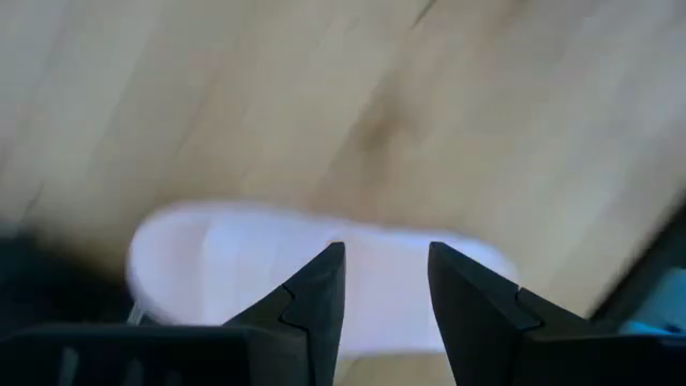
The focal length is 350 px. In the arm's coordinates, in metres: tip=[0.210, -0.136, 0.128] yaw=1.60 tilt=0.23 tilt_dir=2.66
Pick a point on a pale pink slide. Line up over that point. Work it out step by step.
Pale pink slide: pixel (218, 251)
Where the gripper would land: (340, 195)
Offset right in the image ≈ -0.085 m
Offset up in the image ≈ -0.038 m
Image right, in the arm's axes = (cos(yaw), sin(yaw)) = (cos(1.60), sin(1.60)) = (-0.029, 1.000)
Image up, in the arm's axes = (-sin(yaw), cos(yaw)) = (-1.000, -0.029)
Move = offset right × image right + offset up × image up = -0.085 × (-0.029, 1.000) + (-0.038) × (-1.000, -0.029) = (0.040, -0.084) m
Target = tip + move = (0.210, -0.136) + (0.040, -0.084) = (0.250, -0.220) m
Distance to move = √(0.040² + (-0.084)²) = 0.093 m
Lined up to begin with (within 0.02 m)? 0.093 ≥ 0.02, so no
